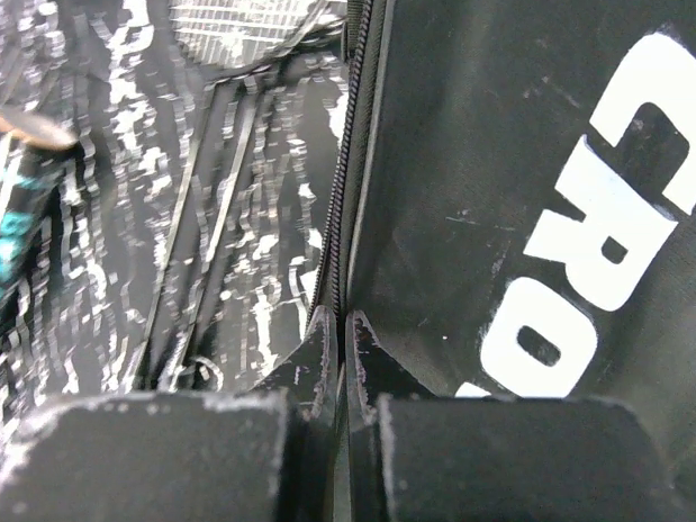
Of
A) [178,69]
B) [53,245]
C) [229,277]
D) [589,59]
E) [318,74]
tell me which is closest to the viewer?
[589,59]

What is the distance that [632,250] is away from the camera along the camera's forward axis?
0.612 ft

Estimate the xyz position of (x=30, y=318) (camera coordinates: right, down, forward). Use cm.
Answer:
(-34.7, 6.4, 47.8)

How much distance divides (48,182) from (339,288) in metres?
0.416

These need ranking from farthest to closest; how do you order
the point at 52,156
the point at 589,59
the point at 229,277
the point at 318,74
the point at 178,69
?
the point at 52,156 → the point at 178,69 → the point at 229,277 → the point at 318,74 → the point at 589,59

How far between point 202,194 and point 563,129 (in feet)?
0.858

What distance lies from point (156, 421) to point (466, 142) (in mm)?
178

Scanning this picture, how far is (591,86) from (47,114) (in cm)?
51.9

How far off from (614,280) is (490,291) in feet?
0.174

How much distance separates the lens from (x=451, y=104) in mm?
184

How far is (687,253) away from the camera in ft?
0.590

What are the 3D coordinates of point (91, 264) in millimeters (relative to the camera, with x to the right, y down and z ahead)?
(-247, 4, 421)

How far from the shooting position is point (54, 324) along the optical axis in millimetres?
453

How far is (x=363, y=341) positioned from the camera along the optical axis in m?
0.110

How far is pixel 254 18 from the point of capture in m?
0.321

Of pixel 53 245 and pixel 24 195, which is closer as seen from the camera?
pixel 24 195

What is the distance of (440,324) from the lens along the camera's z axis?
0.190 meters

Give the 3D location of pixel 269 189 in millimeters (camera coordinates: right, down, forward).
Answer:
(-56, -51, 314)

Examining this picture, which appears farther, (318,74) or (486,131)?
(318,74)

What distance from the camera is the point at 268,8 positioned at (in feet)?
1.034

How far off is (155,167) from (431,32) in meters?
0.281

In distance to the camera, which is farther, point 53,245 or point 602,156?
point 53,245

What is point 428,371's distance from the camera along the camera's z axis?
18.8 cm
